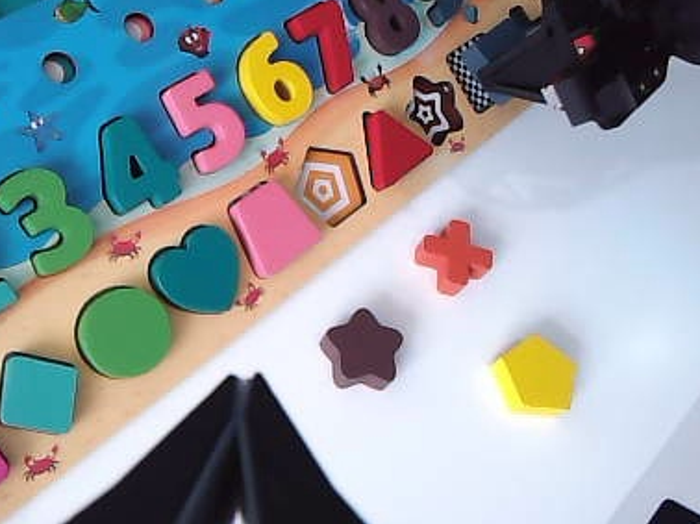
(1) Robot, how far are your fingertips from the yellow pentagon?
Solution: About 260 mm.
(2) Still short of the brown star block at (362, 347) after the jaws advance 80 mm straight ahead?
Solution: Yes.
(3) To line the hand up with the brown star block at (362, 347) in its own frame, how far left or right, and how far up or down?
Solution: Right 29 mm, then down 109 mm.
